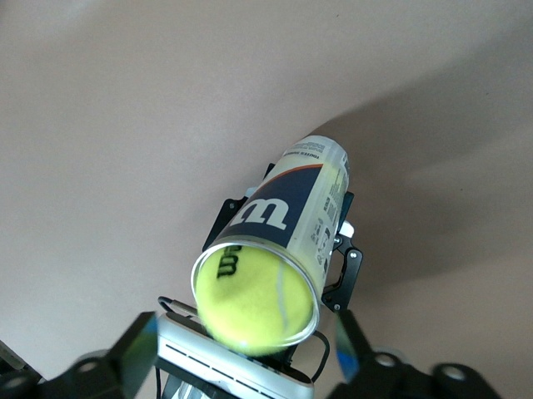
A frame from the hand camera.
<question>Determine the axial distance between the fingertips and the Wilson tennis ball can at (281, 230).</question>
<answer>0.014 m</answer>
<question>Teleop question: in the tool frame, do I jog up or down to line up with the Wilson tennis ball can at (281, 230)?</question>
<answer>up</answer>
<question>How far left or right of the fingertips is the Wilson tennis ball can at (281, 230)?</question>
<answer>0.018 m to the right</answer>
